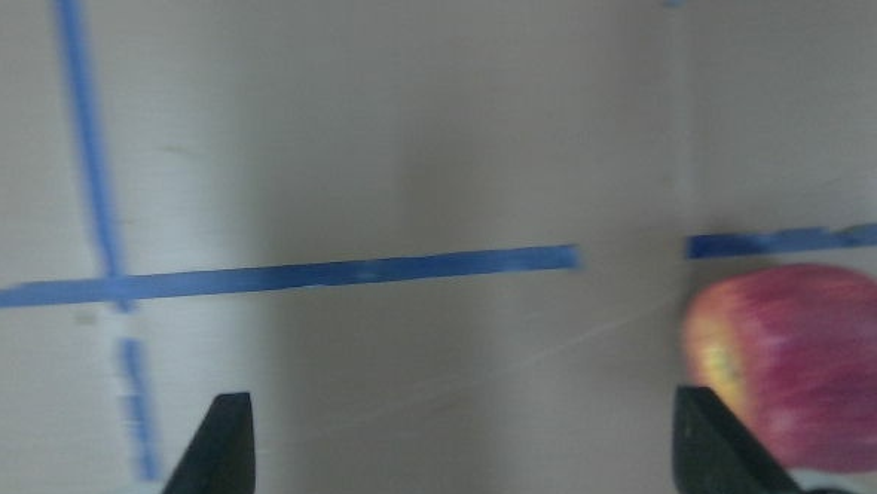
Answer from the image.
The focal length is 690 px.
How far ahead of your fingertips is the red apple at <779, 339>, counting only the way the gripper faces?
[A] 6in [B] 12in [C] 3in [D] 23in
[C]
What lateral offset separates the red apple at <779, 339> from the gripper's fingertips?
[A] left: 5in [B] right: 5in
[B]
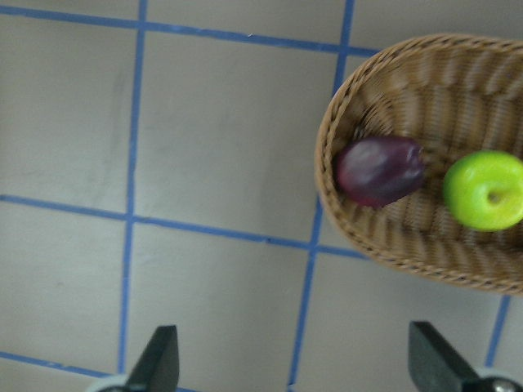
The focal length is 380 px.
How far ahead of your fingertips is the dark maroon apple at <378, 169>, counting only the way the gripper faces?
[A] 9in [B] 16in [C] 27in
[A]
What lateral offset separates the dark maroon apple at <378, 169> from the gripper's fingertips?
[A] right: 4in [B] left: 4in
[A]
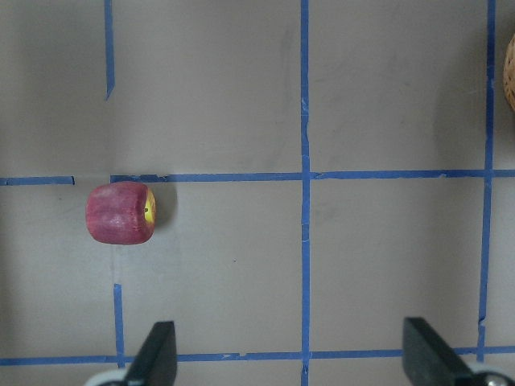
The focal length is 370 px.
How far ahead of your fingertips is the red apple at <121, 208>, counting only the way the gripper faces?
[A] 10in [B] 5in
[A]
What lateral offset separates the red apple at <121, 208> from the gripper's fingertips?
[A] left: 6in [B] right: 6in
[A]
